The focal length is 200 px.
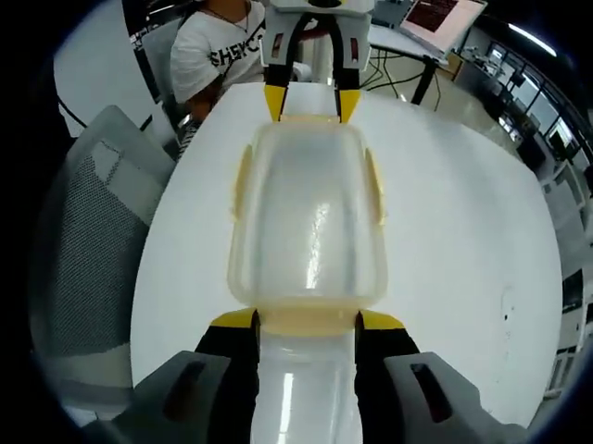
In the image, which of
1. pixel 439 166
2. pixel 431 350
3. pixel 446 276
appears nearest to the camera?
pixel 431 350

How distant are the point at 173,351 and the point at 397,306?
0.899 feet

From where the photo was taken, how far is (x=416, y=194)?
0.837ft

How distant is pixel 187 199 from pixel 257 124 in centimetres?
17.3

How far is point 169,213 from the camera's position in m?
0.233

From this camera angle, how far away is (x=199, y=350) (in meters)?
0.062

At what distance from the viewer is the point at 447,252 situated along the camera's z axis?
0.724 ft

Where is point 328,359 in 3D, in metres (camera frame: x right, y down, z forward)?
(0.027, 0.142, 0.171)

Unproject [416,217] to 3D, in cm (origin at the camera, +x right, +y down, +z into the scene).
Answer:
(15.6, -1.0, 24.0)

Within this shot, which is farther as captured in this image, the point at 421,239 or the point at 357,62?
the point at 421,239

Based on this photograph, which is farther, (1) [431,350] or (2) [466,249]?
(2) [466,249]

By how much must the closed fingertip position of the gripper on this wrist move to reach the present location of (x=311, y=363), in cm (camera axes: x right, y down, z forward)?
(-0.2, 9.0, 4.2)

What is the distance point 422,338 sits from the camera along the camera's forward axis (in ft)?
0.580

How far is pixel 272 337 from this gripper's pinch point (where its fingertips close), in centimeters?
9.1

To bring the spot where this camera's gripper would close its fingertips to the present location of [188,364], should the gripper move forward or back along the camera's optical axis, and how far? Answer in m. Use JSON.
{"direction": "back", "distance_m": 0.078}

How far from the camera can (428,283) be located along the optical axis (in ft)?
0.670

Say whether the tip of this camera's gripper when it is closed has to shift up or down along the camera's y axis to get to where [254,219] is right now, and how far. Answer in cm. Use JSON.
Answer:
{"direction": "up", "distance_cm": 6.1}

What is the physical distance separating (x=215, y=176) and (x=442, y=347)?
0.393 m

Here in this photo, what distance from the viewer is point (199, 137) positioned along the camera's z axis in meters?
0.294

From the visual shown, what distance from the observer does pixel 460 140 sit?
333mm

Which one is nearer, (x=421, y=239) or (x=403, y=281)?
(x=403, y=281)

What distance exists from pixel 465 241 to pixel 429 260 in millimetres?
90

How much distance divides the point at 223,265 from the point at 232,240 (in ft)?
0.097

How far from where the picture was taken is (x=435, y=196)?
257 millimetres

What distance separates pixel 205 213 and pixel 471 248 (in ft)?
1.295

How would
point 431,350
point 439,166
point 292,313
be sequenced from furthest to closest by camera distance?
point 439,166 > point 431,350 > point 292,313

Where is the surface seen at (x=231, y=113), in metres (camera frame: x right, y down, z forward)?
(-0.141, -0.219, 0.321)
